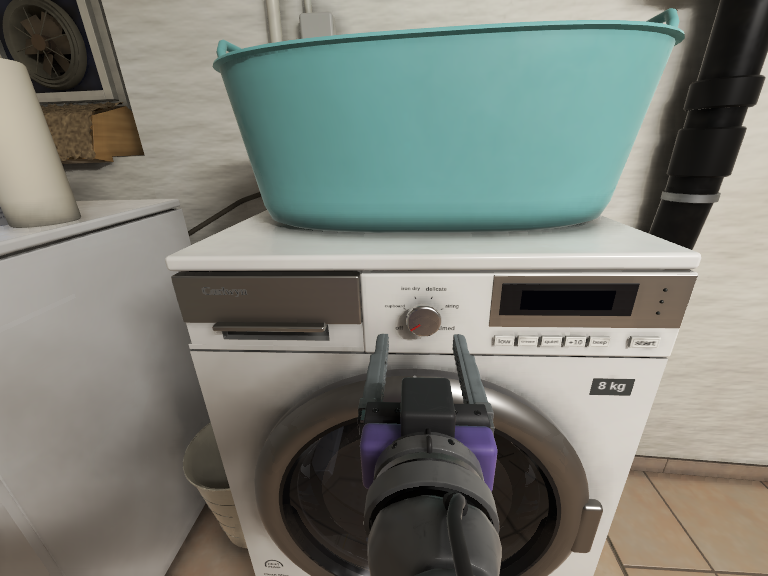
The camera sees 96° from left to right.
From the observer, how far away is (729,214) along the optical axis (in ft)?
3.213

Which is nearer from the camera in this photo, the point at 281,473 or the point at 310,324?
the point at 310,324

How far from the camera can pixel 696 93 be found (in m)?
0.796

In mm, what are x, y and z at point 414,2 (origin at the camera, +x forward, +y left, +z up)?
(847, -75, 704)

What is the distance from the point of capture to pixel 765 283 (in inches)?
40.89

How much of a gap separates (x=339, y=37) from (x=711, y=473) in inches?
74.59

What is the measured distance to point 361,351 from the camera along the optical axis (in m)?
0.439

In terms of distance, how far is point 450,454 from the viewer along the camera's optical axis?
0.610 ft

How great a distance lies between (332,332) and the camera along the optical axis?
430mm

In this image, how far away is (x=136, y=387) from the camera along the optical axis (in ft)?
2.458

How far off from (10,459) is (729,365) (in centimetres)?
183.4

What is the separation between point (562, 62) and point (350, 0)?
2.423 ft

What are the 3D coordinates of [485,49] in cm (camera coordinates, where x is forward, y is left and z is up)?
(35.7, -10.6, 24.8)

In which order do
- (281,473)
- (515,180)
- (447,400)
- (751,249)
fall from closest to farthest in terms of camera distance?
(447,400) < (515,180) < (281,473) < (751,249)

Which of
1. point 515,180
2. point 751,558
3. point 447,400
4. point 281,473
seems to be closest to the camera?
point 447,400

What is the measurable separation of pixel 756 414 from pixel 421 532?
1.716 m

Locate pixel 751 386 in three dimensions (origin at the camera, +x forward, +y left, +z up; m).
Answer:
(1.173, -1.254, -0.336)

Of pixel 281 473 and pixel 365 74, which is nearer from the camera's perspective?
pixel 365 74

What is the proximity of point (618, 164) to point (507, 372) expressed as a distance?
304 mm

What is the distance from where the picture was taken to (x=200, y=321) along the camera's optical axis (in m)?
0.431

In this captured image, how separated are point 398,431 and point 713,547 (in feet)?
5.142

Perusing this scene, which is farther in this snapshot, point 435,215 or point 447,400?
point 435,215

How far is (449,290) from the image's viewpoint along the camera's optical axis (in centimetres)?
39.3
